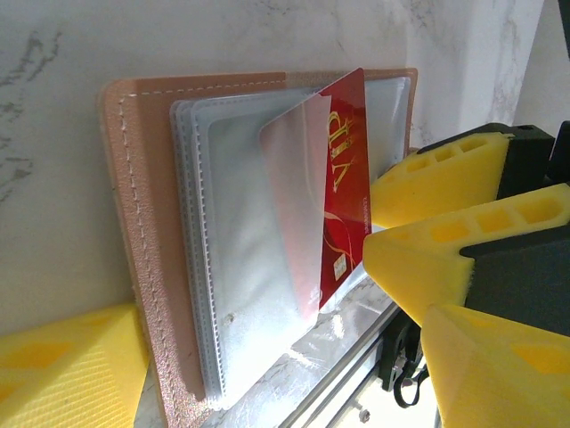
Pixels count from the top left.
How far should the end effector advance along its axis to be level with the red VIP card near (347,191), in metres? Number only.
0.051
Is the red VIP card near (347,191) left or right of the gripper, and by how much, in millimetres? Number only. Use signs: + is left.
-22
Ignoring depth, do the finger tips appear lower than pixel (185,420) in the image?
no
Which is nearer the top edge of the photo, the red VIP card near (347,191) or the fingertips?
the red VIP card near (347,191)
